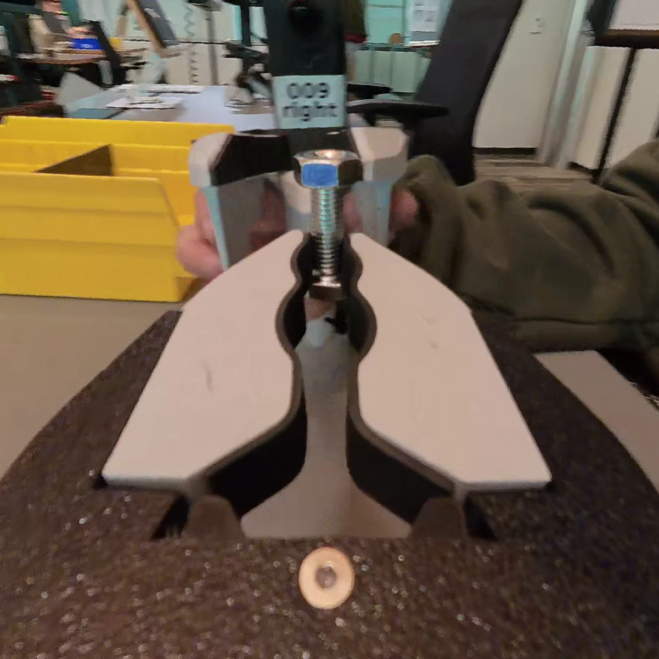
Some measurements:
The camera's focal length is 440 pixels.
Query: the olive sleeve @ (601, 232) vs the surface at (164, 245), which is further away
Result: the surface at (164, 245)
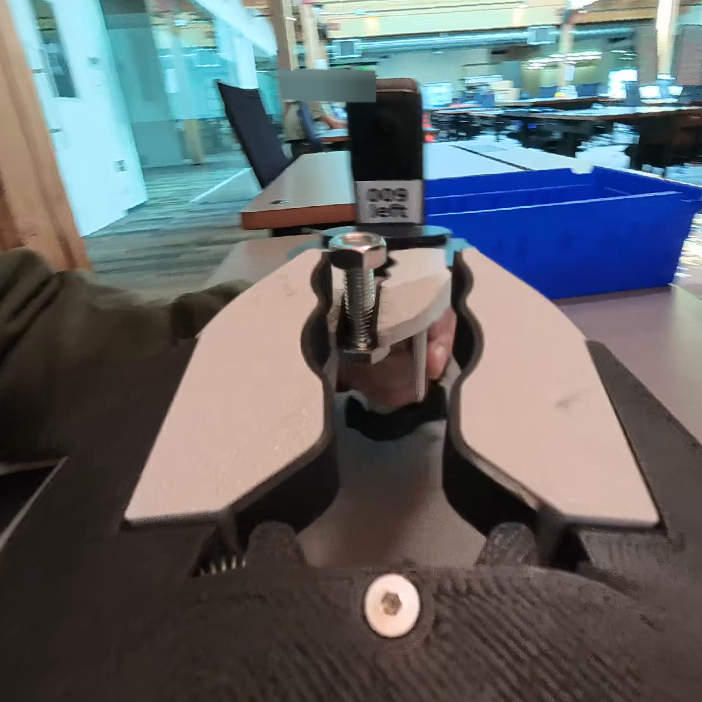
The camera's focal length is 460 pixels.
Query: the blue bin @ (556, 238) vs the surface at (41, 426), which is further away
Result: the blue bin @ (556, 238)
